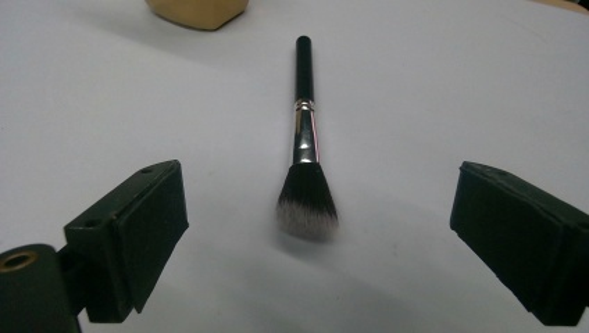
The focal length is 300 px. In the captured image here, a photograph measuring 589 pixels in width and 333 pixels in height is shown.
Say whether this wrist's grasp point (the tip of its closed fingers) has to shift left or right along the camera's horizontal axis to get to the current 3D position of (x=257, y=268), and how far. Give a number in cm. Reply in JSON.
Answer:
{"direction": "left", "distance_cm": 2.3}

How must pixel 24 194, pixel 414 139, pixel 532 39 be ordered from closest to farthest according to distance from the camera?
pixel 24 194
pixel 414 139
pixel 532 39

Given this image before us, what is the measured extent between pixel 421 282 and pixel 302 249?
0.164 ft

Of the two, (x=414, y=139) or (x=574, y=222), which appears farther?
(x=414, y=139)

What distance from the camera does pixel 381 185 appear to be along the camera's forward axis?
15.0 cm

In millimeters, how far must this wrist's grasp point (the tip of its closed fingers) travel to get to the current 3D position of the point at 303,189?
17

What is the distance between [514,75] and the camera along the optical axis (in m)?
0.22

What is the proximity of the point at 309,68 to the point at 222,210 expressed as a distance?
105mm

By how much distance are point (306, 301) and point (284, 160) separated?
0.07 meters

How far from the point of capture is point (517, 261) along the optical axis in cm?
7.2

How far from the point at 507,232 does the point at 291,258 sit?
0.253 feet

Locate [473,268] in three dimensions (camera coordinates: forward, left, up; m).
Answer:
(0.126, -0.075, -0.043)

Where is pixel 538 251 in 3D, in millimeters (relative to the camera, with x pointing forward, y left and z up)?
(67, -54, -19)

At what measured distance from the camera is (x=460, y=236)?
0.299 ft

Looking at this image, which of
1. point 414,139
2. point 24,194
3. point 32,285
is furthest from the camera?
point 414,139

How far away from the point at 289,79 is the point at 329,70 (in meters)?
0.03

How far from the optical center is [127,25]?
230 millimetres

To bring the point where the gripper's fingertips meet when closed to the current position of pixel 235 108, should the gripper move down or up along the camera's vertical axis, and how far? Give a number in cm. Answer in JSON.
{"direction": "up", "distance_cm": 4.0}

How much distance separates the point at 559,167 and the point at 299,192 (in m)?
0.15

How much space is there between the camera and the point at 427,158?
0.16 metres

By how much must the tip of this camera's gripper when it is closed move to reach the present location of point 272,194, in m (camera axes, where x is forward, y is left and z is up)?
(0.031, 0.019, -0.007)

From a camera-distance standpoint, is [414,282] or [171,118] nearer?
[414,282]

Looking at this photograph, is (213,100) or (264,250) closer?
(264,250)

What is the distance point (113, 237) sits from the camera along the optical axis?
62 mm

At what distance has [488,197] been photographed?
0.263 ft

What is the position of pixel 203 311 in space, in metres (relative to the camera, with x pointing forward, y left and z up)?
(0.111, 0.033, -0.054)

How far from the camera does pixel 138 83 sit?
0.19 metres
